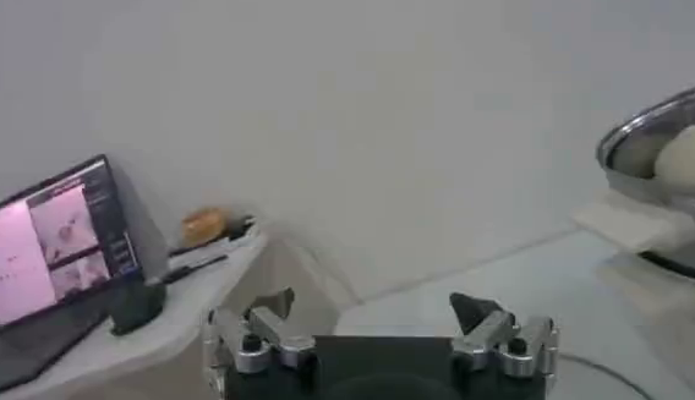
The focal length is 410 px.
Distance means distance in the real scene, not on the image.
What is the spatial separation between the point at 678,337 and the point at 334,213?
508 millimetres

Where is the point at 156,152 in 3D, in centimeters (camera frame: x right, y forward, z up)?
(-35.4, 75.4, 8.8)

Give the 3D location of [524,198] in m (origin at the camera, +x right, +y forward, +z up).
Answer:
(0.298, 0.671, 0.002)

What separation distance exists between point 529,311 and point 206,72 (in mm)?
637

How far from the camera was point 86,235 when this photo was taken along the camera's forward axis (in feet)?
2.52

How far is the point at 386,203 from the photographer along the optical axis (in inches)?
27.94

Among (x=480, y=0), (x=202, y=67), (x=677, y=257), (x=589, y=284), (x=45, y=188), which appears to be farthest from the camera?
(x=45, y=188)

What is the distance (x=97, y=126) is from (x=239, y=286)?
0.40 meters

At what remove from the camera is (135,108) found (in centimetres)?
73.9

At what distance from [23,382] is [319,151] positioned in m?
0.51

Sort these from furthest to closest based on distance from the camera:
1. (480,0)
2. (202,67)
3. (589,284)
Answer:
(202,67) > (480,0) > (589,284)

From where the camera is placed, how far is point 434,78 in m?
0.65

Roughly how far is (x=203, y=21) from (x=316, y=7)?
0.635 feet

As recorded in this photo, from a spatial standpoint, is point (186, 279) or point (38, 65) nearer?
point (186, 279)

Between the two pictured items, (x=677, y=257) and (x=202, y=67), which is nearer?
(x=677, y=257)

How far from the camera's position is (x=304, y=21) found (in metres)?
0.66

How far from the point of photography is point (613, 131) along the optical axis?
397mm

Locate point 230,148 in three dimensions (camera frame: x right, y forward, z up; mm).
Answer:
(-209, 729, 92)

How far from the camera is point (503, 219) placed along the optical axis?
2.246 ft

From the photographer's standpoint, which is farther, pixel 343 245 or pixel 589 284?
pixel 343 245

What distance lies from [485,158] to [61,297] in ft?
2.70

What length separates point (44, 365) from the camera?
525mm

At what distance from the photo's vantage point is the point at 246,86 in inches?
27.42
